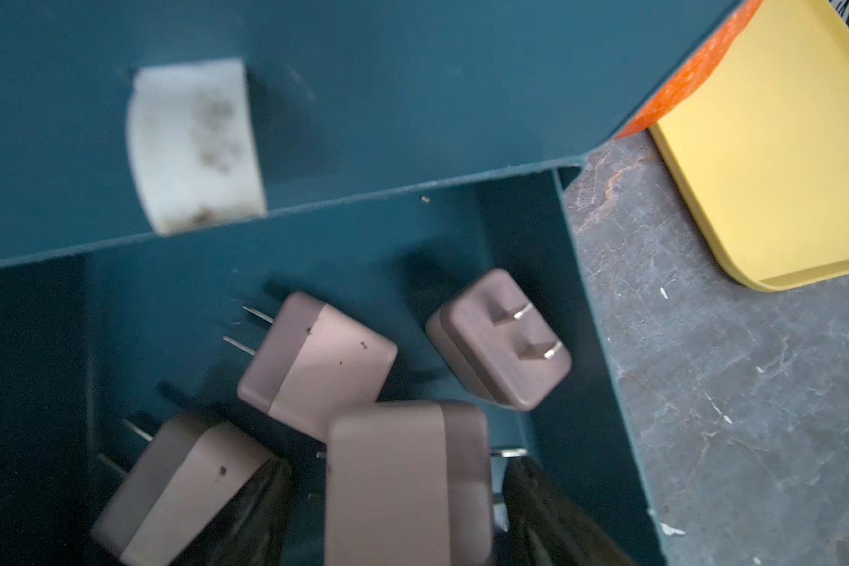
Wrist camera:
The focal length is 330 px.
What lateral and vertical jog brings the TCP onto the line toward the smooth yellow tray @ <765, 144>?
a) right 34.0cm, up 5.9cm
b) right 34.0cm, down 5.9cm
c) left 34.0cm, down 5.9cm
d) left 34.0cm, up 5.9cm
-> a)
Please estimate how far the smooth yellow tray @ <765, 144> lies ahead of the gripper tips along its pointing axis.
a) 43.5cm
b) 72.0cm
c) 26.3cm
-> c)
